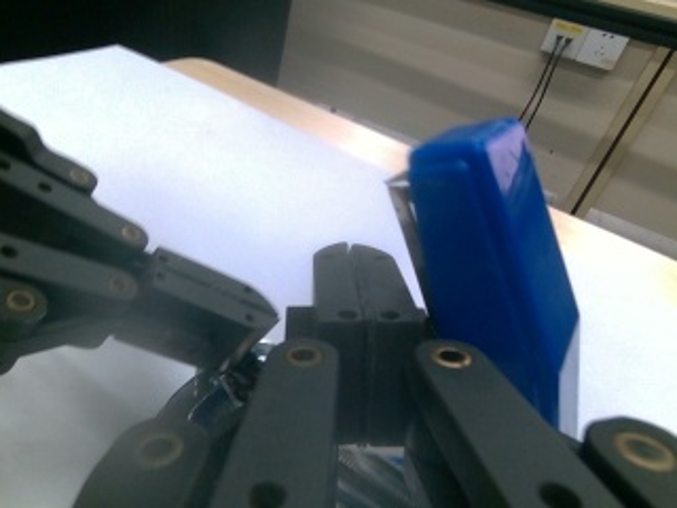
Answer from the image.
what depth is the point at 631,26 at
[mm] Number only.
798
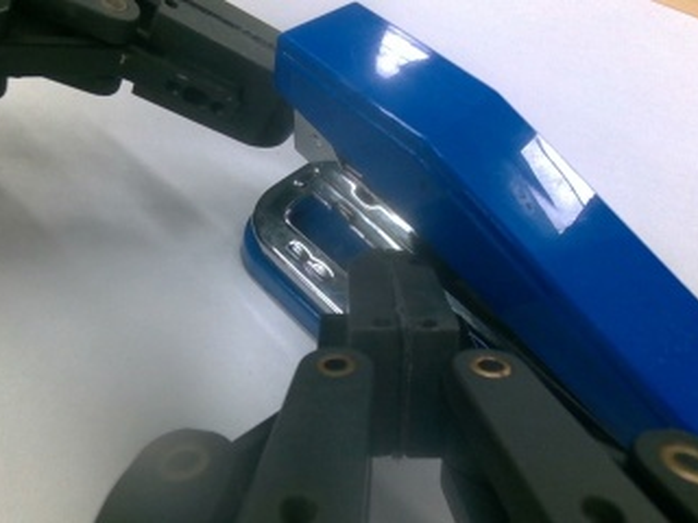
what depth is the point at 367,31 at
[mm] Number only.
95
